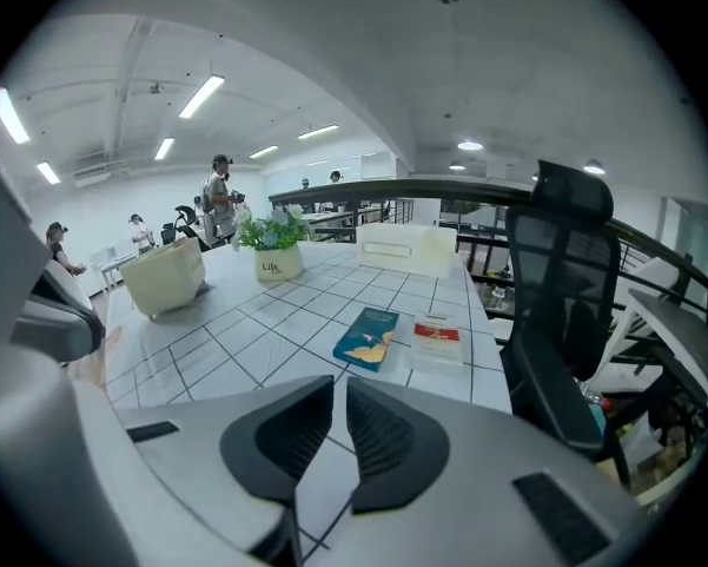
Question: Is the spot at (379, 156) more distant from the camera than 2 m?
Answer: yes

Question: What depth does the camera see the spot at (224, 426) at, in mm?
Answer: I'd estimate 45 mm.

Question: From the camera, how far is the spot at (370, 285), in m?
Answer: Around 0.370 m.

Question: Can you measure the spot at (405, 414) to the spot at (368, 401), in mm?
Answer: The distance is about 23 mm.

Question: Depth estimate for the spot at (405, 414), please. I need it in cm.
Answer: Looks like 6.5 cm.

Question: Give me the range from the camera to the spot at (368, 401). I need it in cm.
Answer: I'd say 8.2 cm.

